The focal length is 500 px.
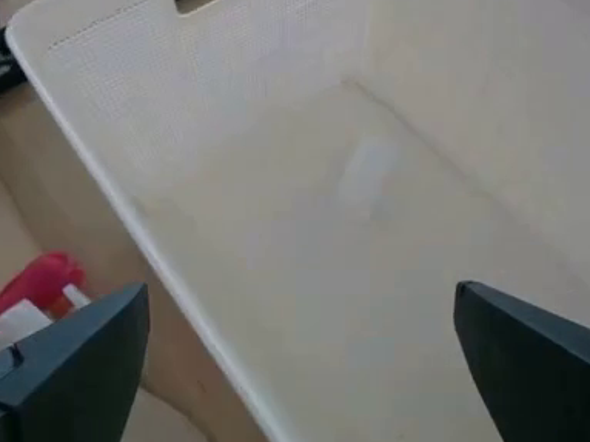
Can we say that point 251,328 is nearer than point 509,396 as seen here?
No

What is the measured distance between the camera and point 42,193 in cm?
47.6

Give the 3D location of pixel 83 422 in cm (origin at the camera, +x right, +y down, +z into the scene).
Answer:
(-3.2, 3.0, 7.3)

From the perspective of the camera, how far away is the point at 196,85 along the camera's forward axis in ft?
1.34

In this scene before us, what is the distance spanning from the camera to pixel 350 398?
1.229 ft

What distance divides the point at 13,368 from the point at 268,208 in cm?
39.2

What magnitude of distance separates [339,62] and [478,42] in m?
0.15

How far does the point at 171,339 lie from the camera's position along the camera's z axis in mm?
403

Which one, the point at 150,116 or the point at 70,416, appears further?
the point at 150,116

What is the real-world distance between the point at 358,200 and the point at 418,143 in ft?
0.29

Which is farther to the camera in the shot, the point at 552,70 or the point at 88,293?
the point at 88,293

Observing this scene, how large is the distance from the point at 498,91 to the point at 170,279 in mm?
315

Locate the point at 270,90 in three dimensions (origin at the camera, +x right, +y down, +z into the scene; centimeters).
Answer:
(-2.4, -12.2, 47.0)

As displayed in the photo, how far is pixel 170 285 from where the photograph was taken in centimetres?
19.3

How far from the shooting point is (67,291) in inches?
15.52

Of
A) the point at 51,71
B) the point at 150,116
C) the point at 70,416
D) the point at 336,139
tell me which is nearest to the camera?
the point at 70,416

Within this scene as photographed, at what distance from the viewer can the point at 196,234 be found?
0.44m

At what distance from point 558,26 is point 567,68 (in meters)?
0.03

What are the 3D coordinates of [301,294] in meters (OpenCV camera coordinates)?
(0.004, 0.061, 0.415)

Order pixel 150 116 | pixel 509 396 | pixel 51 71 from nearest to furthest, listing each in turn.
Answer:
pixel 509 396, pixel 51 71, pixel 150 116

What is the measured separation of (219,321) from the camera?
403mm

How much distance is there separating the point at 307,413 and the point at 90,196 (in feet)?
0.94

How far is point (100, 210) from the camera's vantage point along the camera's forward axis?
1.527 ft
